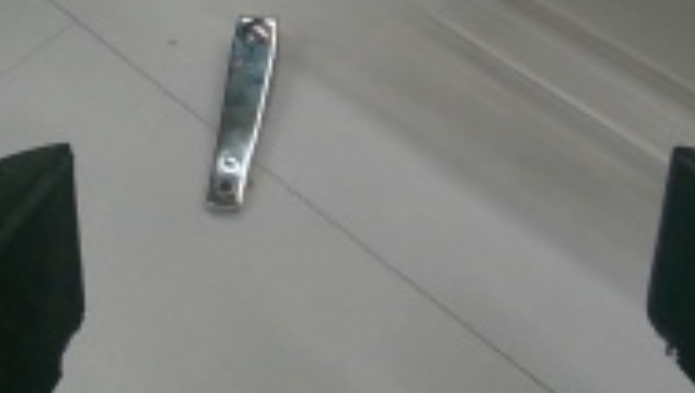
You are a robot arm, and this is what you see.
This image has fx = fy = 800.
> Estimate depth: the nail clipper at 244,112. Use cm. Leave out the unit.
20.9
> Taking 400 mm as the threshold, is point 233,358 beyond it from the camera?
Nope.
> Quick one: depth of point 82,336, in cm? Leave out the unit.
18.7
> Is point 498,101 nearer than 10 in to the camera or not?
Yep.
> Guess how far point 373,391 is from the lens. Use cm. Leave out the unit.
18.1
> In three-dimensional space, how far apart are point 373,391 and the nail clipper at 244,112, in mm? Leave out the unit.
79
